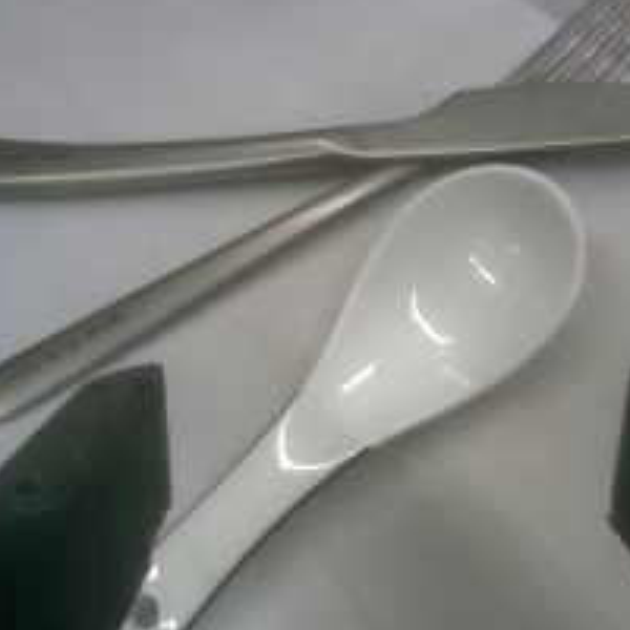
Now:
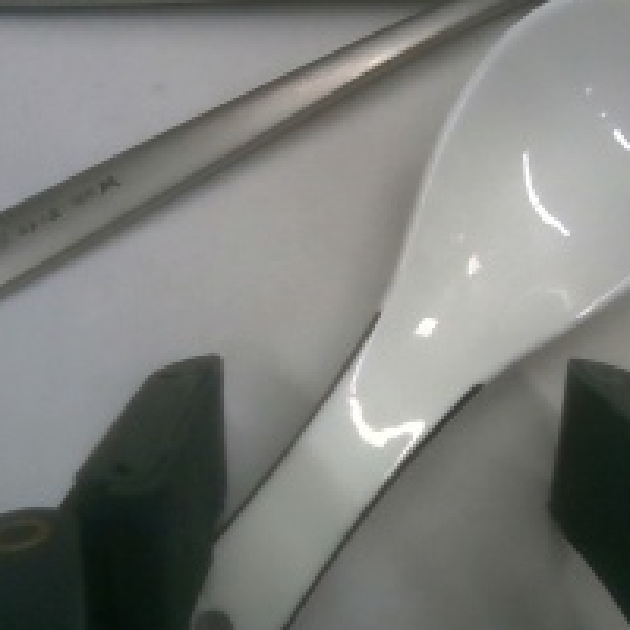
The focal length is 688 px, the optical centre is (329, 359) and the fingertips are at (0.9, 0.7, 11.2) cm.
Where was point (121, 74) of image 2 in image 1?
[125, 238]
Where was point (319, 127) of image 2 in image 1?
[274, 270]
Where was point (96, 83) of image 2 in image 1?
[107, 246]
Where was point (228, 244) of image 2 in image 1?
[202, 360]
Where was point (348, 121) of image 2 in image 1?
[295, 264]
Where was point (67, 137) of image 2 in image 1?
[85, 286]
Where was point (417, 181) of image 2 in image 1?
[341, 304]
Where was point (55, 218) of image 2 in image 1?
[73, 347]
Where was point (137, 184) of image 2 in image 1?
[135, 319]
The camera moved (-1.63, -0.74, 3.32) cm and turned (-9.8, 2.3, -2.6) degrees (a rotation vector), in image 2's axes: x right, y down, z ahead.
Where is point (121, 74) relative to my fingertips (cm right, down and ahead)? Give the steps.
Match in image 1: (125, 238)
Lens distortion: small
Corrected for the turn = (125, 238) rotated by (9.8, -2.3, 2.6) degrees = (93, 99)
Disparity in x = 93 − 121 = -28 px
Pixels from centre = 93 − 329 = -236 px
Depth = (focal length × move right − pixels from centre × move ahead) / disparity = (688 × (-1.63) − (-236) × 3.32) / (-28) = (-1121.44 − (-783.52)) / (-28) = -337.92 / (-28) = 12.1 cm
Right of the camera = (x − centre x) × depth / focal length = (121 − 329) × 12.1 / 688 = -3.7 cm
Down from the camera = (y − centre y) × depth / focal length = (74 − 359) × 12.1 / 688 = -5.0 cm
From the fingertips = (right, down, depth) − fingertips = (-3.7, -5.0, 12.1) − (0.9, 0.7, 11.2) = (-4.6, -5.7, 0.9) cm
Would closing now pinch that exact spot? no
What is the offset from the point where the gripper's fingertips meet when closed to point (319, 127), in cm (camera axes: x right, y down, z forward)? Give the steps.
Match in image 1: (274, 270)
Lens distortion: small
Corrected for the turn = (274, 270) rotated by (9.8, -2.3, 2.6) degrees = (250, 143)
Disparity in x = 250 − 319 = -69 px
Pixels from centre = 250 − 329 = -79 px
Depth = (focal length × move right − pixels from centre × move ahead) / disparity = (688 × (-1.63) − (-79) × 3.32) / (-69) = (-1121.44 − (-262.28)) / (-69) = -859.16 / (-69) = 12.5 cm
Right of the camera = (x − centre x) × depth / focal length = (319 − 329) × 12.5 / 688 = -0.2 cm
Down from the camera = (y − centre y) × depth / focal length = (127 − 359) × 12.5 / 688 = -4.2 cm
From the fingertips = (right, down, depth) − fingertips = (-0.2, -4.2, 12.5) − (0.9, 0.7, 11.2) = (-1.1, -4.9, 1.3) cm
Would closing now pinch that exact spot? no
